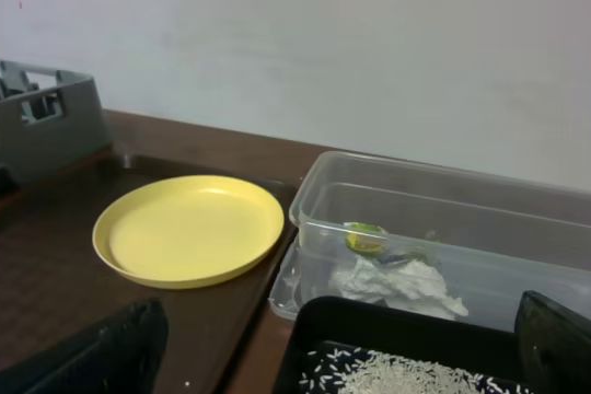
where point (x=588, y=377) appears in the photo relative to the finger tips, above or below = below
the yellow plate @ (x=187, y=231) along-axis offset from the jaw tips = 0.26 metres
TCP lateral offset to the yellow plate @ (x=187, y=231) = 0.16 metres to the left
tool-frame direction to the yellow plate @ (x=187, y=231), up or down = down
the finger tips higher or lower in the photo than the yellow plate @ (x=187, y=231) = lower
